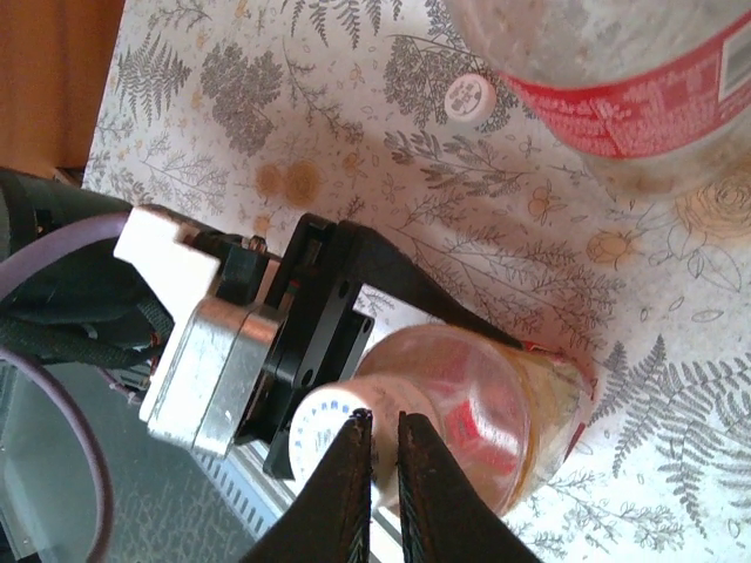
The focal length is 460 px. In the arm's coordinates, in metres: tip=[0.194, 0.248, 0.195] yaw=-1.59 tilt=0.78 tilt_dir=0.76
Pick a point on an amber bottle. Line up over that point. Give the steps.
Amber bottle: pixel (481, 411)
Where the gripper would land: (445, 414)
Gap right in the image ≈ 0.004 m
Gap up in the image ≈ -0.001 m
Image right, in the arm's axes = (cos(yaw), sin(yaw)) = (cos(-1.59), sin(-1.59)) = (-0.019, -1.000)
Image up, in the arm's axes = (-sin(yaw), cos(yaw)) = (1.000, -0.019)
Move = gap right · image right + gap up · image up = 0.004 · (-0.019, -1.000) + (-0.001) · (1.000, -0.019) = (-0.001, -0.004) m
New position = tip + move = (0.194, 0.248) + (-0.001, -0.004) = (0.193, 0.244) m
Distance to move = √((-0.001)² + (-0.004)²) = 0.004 m
Lined up to begin with (within 0.02 m)? 0.004 < 0.02, so yes
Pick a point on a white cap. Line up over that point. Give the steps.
White cap: pixel (319, 432)
Where the gripper would land: (445, 414)
Gap right in the image ≈ -0.015 m
Gap up in the image ≈ 0.000 m
Image right, in the arm's axes = (cos(yaw), sin(yaw)) = (cos(-1.59), sin(-1.59)) = (-0.019, -1.000)
Image up, in the arm's axes = (-sin(yaw), cos(yaw)) = (1.000, -0.019)
Move = gap right · image right + gap up · image up = -0.015 · (-0.019, -1.000) + 0.000 · (1.000, -0.019) = (0.000, 0.015) m
New position = tip + move = (0.194, 0.248) + (0.000, 0.015) = (0.194, 0.263) m
Distance to move = √(0.000² + 0.015²) = 0.015 m
Lined up to begin with (within 0.02 m)? 0.015 < 0.02, so yes
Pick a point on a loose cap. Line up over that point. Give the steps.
Loose cap: pixel (469, 97)
Where the gripper would land: (445, 414)
Gap right in the image ≈ -0.052 m (as if seen from straight overhead; perspective puts the point's pixel right of the landing spot)
Gap up in the image ≈ 0.153 m
Image right, in the arm's axes = (cos(yaw), sin(yaw)) = (cos(-1.59), sin(-1.59)) = (-0.019, -1.000)
Image up, in the arm's axes = (-sin(yaw), cos(yaw)) = (1.000, -0.019)
Move = gap right · image right + gap up · image up = -0.052 · (-0.019, -1.000) + 0.153 · (1.000, -0.019) = (0.154, 0.049) m
New position = tip + move = (0.194, 0.248) + (0.154, 0.049) = (0.348, 0.297) m
Distance to move = √(0.154² + 0.049²) = 0.162 m
Lined up to begin with (within 0.02 m)? 0.162 ≥ 0.02, so no
